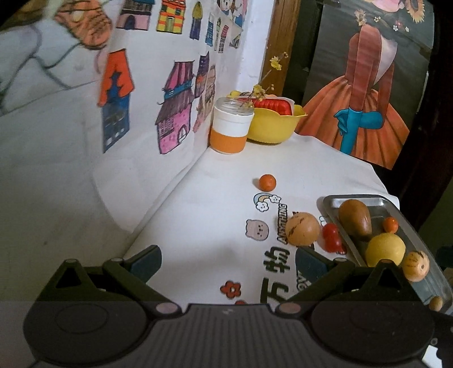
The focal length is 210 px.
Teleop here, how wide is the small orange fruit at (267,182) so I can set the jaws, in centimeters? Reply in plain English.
The physical width of the small orange fruit at (267,182) comes out to 3.1 centimeters.

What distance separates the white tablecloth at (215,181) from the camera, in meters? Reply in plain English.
Seen from the camera, the white tablecloth at (215,181) lies at a depth of 0.354 meters.

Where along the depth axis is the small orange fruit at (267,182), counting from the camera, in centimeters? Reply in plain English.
The z-distance from the camera to the small orange fruit at (267,182) is 34.5 centimeters.

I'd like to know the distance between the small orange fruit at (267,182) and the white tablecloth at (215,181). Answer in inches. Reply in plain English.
The actual distance between the small orange fruit at (267,182) and the white tablecloth at (215,181) is close to 3.4 inches.

